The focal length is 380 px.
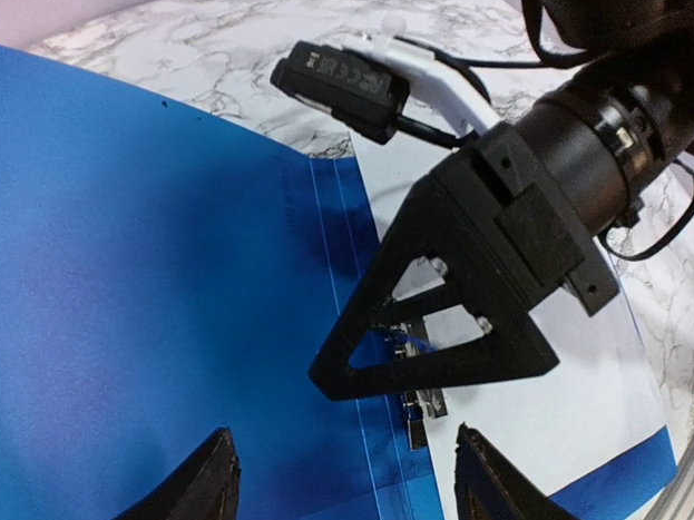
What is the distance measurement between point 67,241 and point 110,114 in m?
0.103

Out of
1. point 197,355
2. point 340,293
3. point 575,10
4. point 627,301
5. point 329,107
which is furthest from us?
point 627,301

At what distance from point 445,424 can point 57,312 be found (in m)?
0.247

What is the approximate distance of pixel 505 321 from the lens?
97 mm

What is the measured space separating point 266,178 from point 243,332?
4.02 inches

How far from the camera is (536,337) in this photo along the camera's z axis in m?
0.095

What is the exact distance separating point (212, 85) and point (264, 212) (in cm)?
14.2

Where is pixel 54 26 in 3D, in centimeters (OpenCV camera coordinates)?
(-33.7, -26.8, 28.7)

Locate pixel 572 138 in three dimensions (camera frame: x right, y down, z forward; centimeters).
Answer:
(7.6, -4.1, 10.9)

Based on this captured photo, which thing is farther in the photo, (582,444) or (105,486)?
(582,444)

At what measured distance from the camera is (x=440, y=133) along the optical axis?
141mm

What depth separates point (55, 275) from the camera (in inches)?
7.73

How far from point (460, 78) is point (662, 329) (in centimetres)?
33.1

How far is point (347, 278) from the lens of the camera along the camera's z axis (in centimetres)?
23.5

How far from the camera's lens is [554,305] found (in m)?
0.252

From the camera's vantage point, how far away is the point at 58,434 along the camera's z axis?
0.158 meters

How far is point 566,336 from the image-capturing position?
24.3 centimetres

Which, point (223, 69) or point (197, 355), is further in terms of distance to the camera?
point (223, 69)

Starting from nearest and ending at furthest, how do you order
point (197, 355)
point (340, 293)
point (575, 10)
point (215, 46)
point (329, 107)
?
point (575, 10)
point (329, 107)
point (197, 355)
point (340, 293)
point (215, 46)

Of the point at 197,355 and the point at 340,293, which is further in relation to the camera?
the point at 340,293

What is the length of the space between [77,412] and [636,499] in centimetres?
38.9

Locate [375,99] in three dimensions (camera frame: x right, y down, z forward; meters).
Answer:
(0.010, -0.057, 0.127)

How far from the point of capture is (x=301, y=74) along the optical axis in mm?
130
